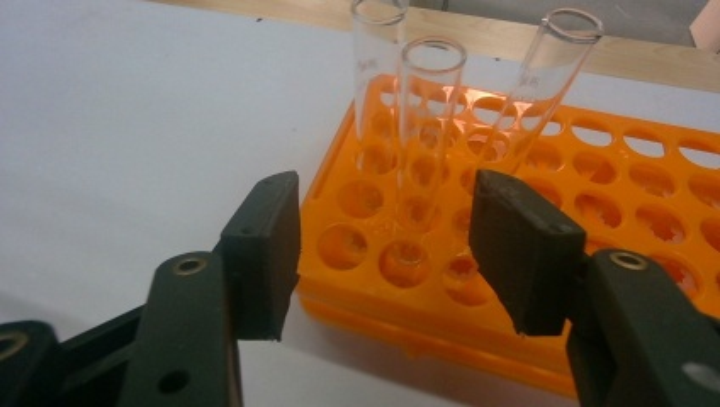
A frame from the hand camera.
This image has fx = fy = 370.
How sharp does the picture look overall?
It looks a little soft and grainy, though the main objects are still easy to make out.

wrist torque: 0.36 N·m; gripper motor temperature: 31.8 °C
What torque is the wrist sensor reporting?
0.36 N·m

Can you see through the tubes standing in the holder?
Yes, they're clear

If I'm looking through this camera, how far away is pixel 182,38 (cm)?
About 29.9 centimetres.

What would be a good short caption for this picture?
Robot gripper reaching toward test tubes in an orange rack

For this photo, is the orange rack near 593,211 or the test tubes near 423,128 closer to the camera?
The test tubes is closest.

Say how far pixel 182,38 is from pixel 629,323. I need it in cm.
The distance is about 34.2 centimetres.

